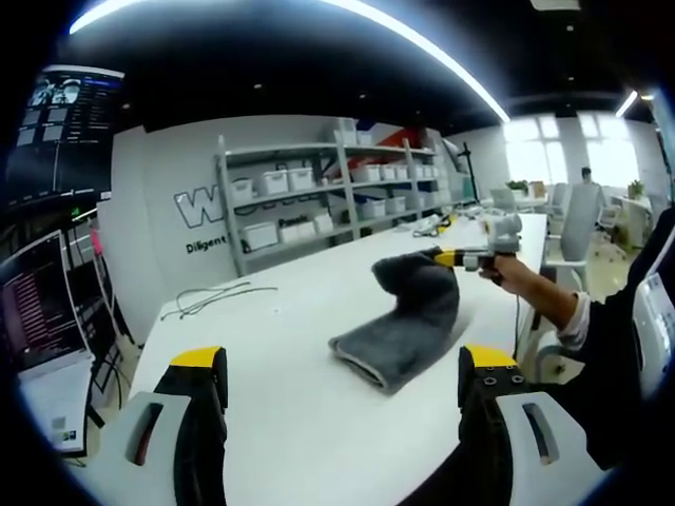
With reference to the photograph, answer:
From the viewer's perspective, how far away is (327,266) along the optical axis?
1063 mm

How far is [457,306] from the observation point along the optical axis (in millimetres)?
398

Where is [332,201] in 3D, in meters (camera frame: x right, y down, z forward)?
(-0.136, -0.778, 3.431)

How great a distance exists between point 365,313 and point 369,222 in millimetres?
2715

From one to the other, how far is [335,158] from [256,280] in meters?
2.94

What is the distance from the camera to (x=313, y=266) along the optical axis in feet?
3.65

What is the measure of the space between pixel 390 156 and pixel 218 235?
3.31m

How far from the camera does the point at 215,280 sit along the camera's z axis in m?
2.48

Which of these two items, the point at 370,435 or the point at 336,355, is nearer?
the point at 370,435

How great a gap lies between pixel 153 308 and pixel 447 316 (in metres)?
2.88

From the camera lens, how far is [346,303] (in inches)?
24.79

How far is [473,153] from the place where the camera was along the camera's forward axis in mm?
5119

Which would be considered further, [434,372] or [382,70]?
[382,70]

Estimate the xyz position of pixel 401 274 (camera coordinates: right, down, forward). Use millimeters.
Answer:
(119, 45, 433)

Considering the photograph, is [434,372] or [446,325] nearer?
[434,372]

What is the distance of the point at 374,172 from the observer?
10.490 feet

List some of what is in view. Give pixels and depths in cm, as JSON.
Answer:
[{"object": "grey towel", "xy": [406, 327], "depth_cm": 39.4}, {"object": "big white table", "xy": [274, 347], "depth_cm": 45.8}]

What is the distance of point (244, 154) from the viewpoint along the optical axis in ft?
7.01
